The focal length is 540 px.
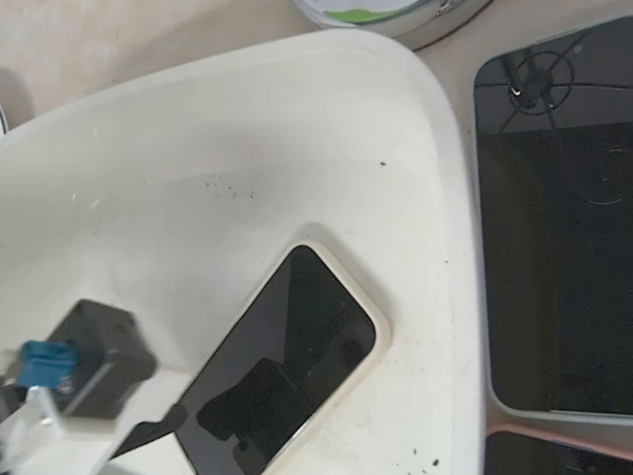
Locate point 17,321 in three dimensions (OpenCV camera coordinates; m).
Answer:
(-0.218, 0.057, 0.369)

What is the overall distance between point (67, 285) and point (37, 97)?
18.0cm

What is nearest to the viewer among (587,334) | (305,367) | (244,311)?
(587,334)

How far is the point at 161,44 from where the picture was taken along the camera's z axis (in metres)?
0.39

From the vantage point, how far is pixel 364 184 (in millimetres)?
287

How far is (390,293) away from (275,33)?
0.17 metres

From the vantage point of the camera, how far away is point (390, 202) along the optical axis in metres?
0.28

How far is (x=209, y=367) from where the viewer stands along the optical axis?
30.5cm

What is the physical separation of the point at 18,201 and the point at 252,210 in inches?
6.88

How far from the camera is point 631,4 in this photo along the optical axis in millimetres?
236

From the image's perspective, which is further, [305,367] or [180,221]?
[180,221]

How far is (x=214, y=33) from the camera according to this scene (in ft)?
1.19

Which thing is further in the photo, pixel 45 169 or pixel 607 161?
pixel 45 169

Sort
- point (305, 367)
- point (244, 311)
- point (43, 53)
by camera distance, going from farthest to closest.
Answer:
point (43, 53) → point (244, 311) → point (305, 367)

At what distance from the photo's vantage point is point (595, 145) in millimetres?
230

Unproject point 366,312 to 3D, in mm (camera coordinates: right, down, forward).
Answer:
(23, 34, 262)

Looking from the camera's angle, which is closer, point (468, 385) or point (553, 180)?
point (468, 385)

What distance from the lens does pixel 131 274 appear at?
37.8 cm

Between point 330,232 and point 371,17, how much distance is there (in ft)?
0.34

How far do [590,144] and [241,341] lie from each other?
0.19 meters

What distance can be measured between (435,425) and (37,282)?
11.66 inches

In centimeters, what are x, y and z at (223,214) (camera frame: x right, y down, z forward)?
(-6.1, -1.3, 34.1)

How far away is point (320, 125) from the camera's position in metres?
0.28
